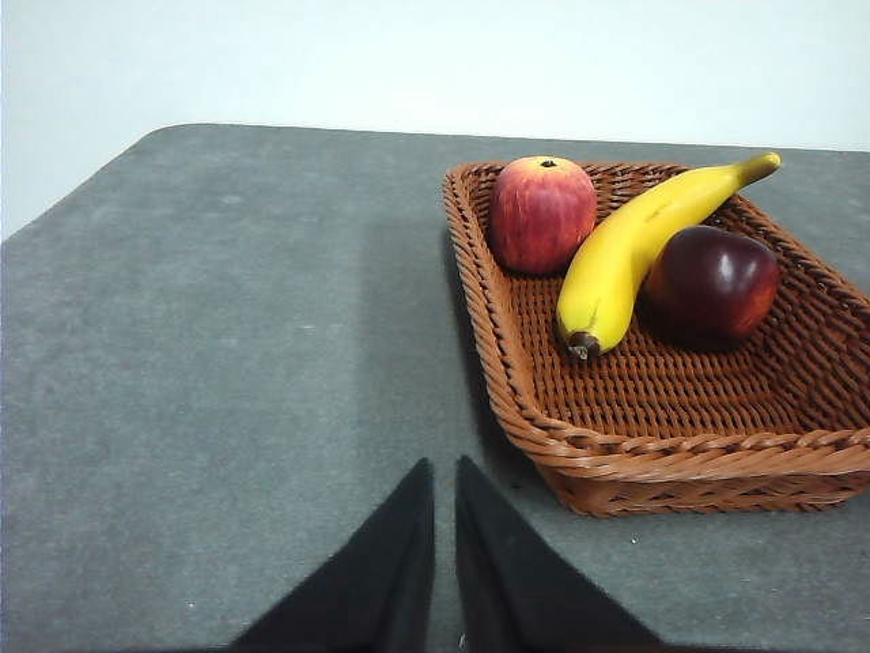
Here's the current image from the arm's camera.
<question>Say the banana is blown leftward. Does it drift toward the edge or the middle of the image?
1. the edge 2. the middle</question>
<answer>2</answer>
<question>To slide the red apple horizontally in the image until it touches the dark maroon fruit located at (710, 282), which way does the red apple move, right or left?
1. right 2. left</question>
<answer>1</answer>
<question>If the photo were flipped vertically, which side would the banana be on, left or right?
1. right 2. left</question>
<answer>1</answer>
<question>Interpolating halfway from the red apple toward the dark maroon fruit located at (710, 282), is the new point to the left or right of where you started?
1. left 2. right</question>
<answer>2</answer>
